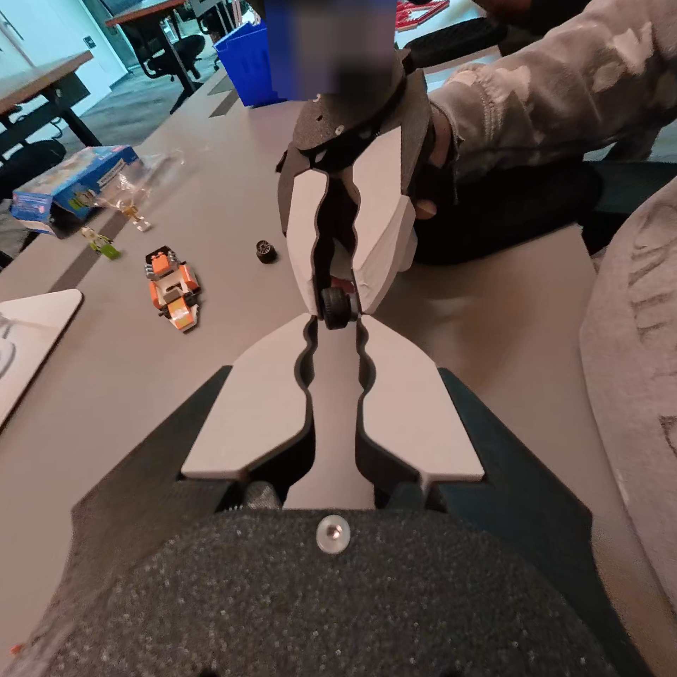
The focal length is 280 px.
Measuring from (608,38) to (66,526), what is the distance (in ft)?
1.736

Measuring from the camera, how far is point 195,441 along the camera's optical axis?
68mm

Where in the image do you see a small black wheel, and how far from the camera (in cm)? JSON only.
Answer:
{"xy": [335, 308], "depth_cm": 13.3}

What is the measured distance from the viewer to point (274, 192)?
393mm

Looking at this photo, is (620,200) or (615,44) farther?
(620,200)

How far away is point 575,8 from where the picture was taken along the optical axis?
45.4cm

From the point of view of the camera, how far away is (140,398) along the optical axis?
0.252 metres

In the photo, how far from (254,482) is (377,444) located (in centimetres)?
3.0

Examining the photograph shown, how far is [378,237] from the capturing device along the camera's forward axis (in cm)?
13.1

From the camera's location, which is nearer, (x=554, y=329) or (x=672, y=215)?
(x=672, y=215)

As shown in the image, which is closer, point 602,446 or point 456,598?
point 456,598

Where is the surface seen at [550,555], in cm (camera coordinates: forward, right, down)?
(5.1, 3.8, 3.9)

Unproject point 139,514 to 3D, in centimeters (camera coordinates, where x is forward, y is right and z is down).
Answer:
(5.4, -3.8, 3.4)

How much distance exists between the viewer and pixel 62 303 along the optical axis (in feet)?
1.150

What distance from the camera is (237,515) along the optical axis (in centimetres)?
5.1

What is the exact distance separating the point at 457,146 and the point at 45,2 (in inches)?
264.64

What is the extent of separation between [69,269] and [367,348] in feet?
1.642

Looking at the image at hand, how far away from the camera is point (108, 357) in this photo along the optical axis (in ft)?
0.948
